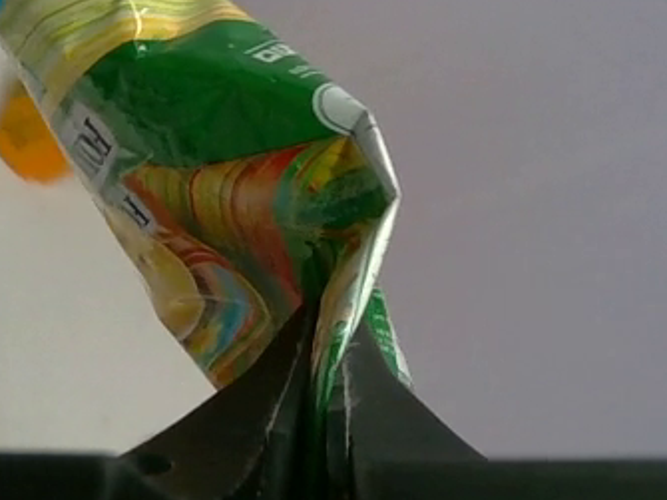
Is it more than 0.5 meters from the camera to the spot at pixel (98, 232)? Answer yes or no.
yes

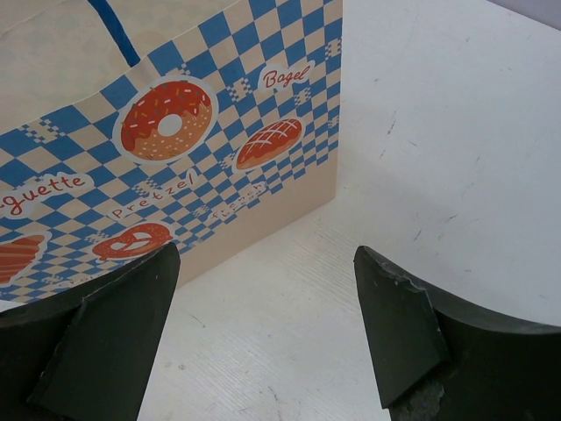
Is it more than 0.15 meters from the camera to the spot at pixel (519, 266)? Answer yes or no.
yes

